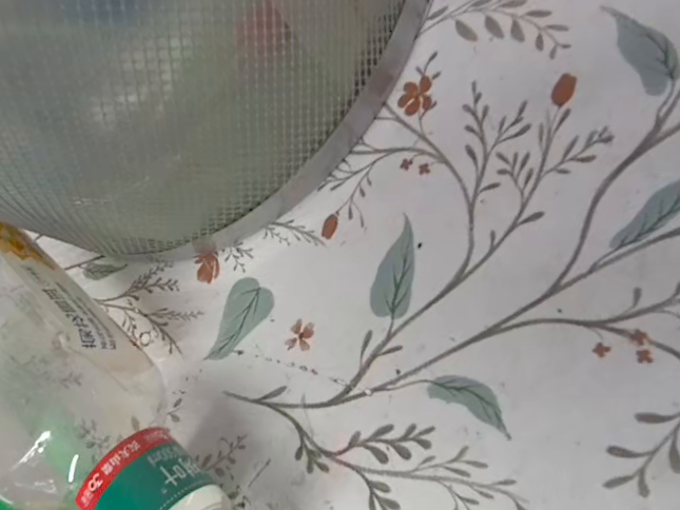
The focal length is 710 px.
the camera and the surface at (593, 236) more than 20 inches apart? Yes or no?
No

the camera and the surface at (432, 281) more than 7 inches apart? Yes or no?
Yes

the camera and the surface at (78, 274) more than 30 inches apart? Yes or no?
No

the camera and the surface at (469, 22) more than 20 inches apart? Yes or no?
No

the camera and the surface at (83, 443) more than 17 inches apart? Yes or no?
No

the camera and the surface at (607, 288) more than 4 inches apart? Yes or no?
Yes

